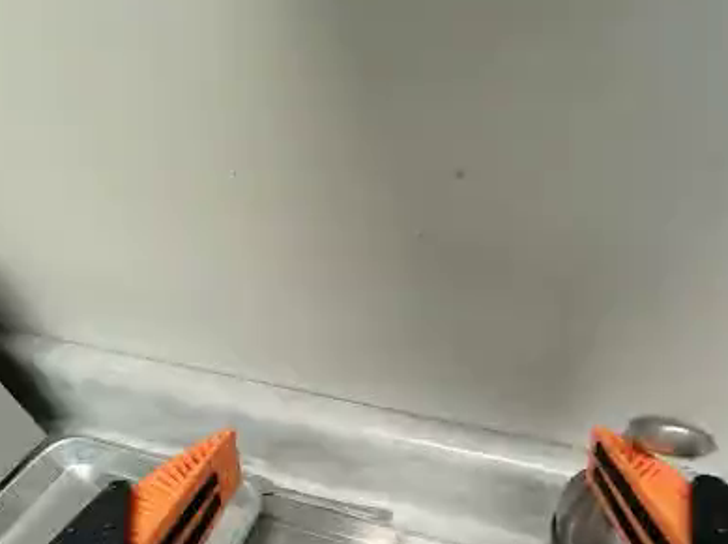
(1) Depth-wise, pixel column 650, row 204 or pixel column 702, row 96: which comes first?
1) pixel column 702, row 96
2) pixel column 650, row 204
Solution: 1
(2) Depth check: which is nearer the camera, pixel column 710, row 14 or pixel column 614, row 230?
1) pixel column 710, row 14
2) pixel column 614, row 230
Solution: 1
(3) Given 500 mm, is pixel column 719, row 408 nearer the camera than that?
1) Yes
2) No
Solution: 1
